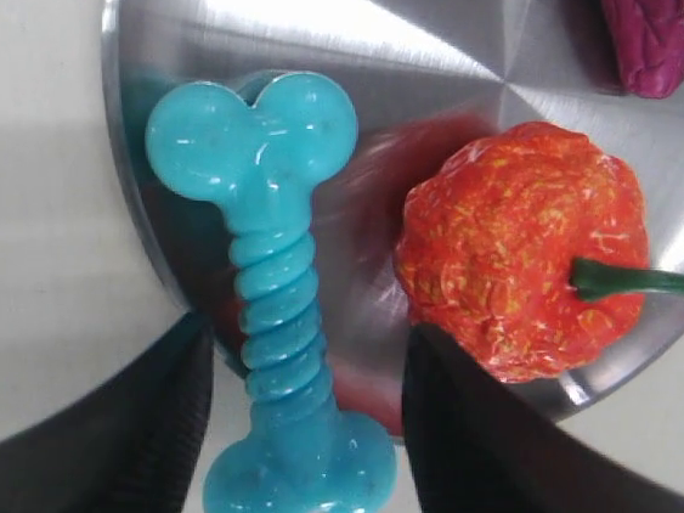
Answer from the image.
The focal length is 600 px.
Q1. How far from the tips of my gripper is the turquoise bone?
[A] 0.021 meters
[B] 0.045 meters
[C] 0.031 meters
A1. [B] 0.045 meters

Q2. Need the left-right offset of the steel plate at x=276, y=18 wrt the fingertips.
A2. left: 0.007 meters

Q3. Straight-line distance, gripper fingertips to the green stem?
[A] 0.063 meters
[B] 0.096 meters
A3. [B] 0.096 meters

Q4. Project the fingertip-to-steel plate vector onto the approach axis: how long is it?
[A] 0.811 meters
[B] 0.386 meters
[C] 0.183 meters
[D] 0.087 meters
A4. [D] 0.087 meters

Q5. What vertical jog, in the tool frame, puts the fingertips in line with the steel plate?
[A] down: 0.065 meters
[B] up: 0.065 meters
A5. [B] up: 0.065 meters

